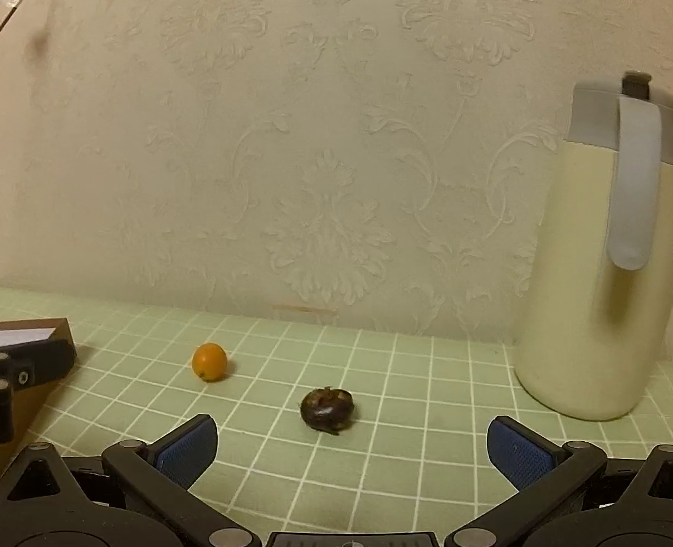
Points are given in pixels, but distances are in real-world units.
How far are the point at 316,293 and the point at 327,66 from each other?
0.245m

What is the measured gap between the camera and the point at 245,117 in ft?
1.364

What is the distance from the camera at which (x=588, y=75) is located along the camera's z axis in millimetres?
317

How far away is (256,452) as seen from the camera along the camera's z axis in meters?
0.273

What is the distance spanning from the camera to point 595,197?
0.244 meters

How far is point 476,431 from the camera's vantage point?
28.8 centimetres

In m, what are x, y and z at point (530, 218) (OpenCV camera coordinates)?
(0.191, -0.058, 0.381)

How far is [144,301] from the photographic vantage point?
530 millimetres

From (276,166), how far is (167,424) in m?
0.274

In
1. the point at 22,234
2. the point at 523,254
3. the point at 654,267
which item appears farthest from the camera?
the point at 22,234

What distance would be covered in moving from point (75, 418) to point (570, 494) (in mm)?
366

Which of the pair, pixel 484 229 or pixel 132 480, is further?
pixel 484 229

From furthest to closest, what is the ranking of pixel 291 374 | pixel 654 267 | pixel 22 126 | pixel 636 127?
pixel 22 126 > pixel 291 374 > pixel 654 267 > pixel 636 127

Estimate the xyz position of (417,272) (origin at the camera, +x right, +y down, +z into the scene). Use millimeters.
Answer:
(84, -1, 431)

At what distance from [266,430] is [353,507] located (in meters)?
0.097

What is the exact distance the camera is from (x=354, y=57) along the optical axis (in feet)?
1.215

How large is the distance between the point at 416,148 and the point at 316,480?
307 millimetres

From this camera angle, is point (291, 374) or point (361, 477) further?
point (291, 374)

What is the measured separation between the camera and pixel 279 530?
0.210 m

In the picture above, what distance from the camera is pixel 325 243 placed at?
44.4 cm

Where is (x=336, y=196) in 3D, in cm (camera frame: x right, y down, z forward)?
(-0.1, -7.9, 42.4)

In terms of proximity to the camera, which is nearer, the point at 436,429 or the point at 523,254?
the point at 436,429

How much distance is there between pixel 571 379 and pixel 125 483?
31.4 centimetres
